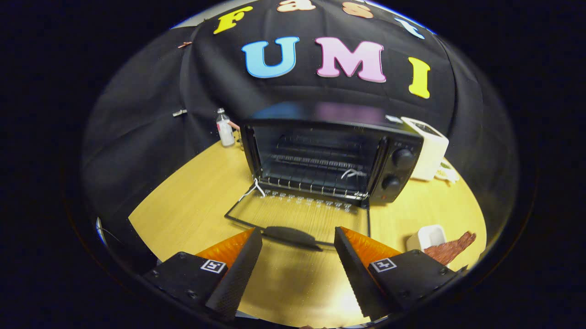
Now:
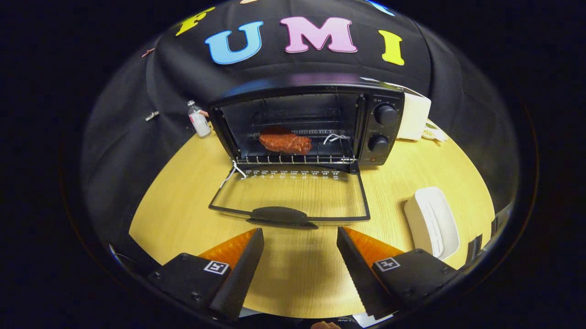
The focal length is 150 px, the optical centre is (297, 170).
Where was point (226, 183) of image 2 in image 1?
[244, 198]
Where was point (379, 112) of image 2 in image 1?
[397, 156]
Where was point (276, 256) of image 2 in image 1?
[277, 271]
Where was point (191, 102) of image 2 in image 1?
[221, 110]
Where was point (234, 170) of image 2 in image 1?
[254, 187]
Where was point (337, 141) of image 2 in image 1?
[354, 177]
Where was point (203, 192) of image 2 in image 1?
[219, 200]
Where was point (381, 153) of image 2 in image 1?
[392, 193]
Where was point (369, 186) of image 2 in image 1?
[376, 221]
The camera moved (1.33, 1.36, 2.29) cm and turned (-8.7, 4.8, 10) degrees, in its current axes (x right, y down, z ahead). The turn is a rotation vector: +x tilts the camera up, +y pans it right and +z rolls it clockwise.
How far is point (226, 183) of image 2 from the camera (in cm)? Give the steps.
Match in image 1: (244, 198)
Lens distortion: too large to triangulate
Depth by eye ≈ 31.5 cm
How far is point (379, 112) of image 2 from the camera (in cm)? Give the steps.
Match in image 1: (397, 156)
Lens distortion: too large to triangulate
Depth by eye ≈ 18.3 cm
